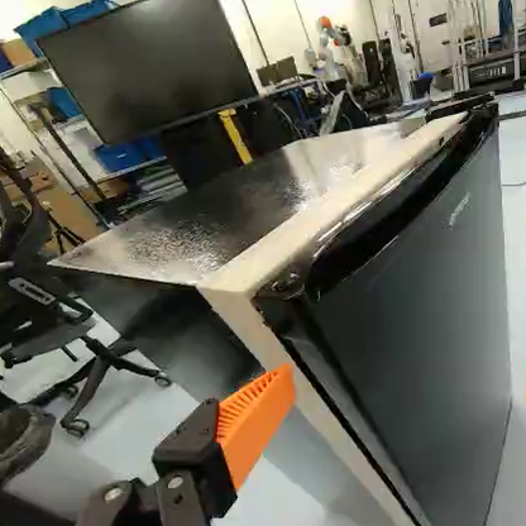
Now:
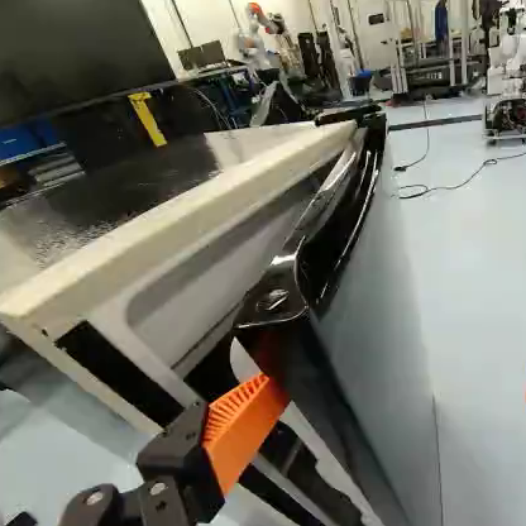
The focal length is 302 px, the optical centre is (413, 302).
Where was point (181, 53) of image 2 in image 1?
[259, 71]
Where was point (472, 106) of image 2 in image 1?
out of view
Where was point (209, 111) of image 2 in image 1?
[284, 124]
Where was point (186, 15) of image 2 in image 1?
[263, 36]
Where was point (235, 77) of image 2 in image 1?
[306, 90]
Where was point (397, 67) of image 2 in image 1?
[459, 66]
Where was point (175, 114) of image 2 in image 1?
[256, 128]
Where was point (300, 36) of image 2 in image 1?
[364, 45]
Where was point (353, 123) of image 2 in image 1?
[465, 114]
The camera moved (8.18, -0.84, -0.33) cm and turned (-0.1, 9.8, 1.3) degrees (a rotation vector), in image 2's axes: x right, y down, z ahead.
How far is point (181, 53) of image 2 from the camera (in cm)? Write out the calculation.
Match in image 1: (259, 71)
Lens distortion: too large to triangulate
Depth ≈ 495.6 cm
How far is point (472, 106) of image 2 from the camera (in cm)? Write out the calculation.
Match in image 1: out of view, so can't triangulate
Depth ≈ 454.3 cm
